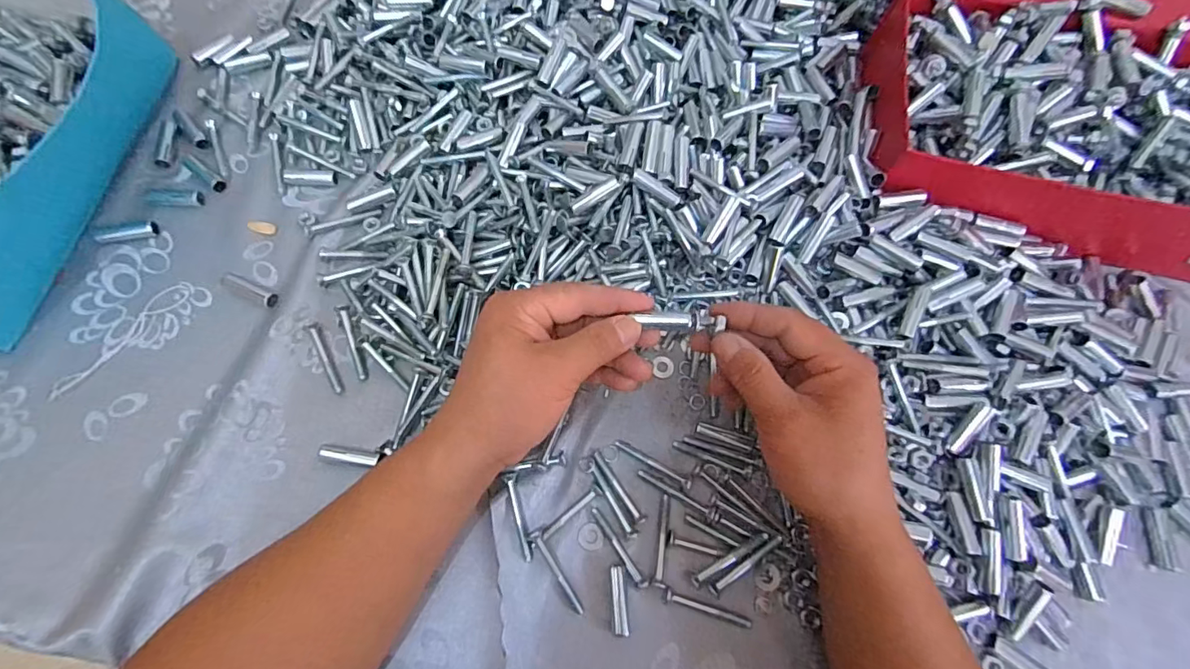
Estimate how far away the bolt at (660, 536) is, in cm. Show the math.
Endpoints: (666, 495), (656, 587)
Real span ≈ 6.0 cm
Span in pixels = √((666 - 656)² + (587 - 495)²) = 93 px
Focal length ≈ 520 px
Distance = focal length · real span / span in pixels = 520 · 6.0 / 93 = 33.5 cm
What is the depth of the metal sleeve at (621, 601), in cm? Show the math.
Endpoints: (616, 564), (621, 637)
Real span ≈ 4.5 cm
Span in pixels = √((621 - 616)² + (637 - 564)²) = 73 px
Distance = focal length · real span / span in pixels = 520 · 4.5 / 73 = 32.1 cm
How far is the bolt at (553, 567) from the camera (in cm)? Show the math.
Endpoints: (532, 532), (581, 615)
Real span ≈ 6.0 cm
Span in pixels = √((581 - 532)² + (615 - 532)²) = 96 px
Distance = focal length · real span / span in pixels = 520 · 6.0 / 96 = 32.5 cm
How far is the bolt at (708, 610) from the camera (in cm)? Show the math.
Endpoints: (664, 593), (752, 623)
Real span ≈ 5.7 cm
Span in pixels = √((752 - 664)² + (623 - 593)²) = 93 px
Distance = focal length · real span / span in pixels = 520 · 5.7 / 93 = 31.9 cm
